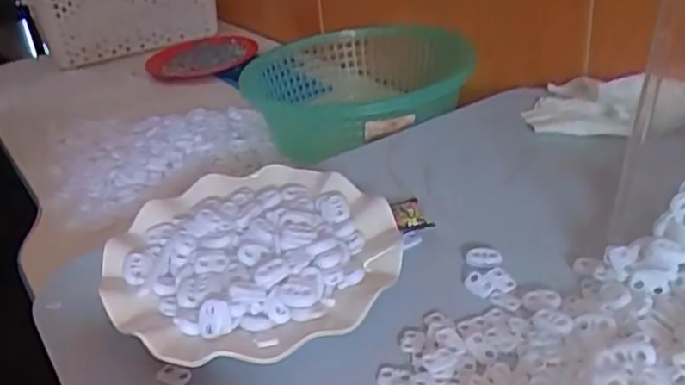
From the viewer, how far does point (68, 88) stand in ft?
3.13

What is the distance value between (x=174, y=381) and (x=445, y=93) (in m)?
0.35

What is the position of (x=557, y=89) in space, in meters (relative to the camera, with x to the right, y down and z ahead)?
(0.192, -0.092, 0.604)

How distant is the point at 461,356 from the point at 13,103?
0.79m

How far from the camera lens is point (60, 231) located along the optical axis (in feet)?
2.07

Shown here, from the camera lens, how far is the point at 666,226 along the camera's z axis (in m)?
0.39

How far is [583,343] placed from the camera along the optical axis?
1.145ft

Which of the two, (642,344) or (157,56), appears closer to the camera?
(642,344)

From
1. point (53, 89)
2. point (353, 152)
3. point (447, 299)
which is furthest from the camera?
point (53, 89)

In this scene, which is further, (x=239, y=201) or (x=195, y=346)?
(x=239, y=201)

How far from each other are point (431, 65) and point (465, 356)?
45.5cm

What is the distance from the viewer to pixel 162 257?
0.43 m

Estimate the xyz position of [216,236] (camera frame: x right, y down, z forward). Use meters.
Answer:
(-0.079, 0.028, 0.425)

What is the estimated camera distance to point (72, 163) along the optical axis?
766 millimetres

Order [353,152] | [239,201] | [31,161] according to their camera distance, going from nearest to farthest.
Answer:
[239,201], [353,152], [31,161]

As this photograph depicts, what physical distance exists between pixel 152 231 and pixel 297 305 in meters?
0.12

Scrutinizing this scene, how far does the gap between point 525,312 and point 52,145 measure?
646mm

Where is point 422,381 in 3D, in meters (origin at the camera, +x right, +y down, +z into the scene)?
(0.041, 0.096, 0.344)

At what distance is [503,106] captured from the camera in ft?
1.93

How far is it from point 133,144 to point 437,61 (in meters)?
0.34

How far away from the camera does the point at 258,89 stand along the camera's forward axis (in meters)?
0.75

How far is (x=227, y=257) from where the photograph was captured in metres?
0.41
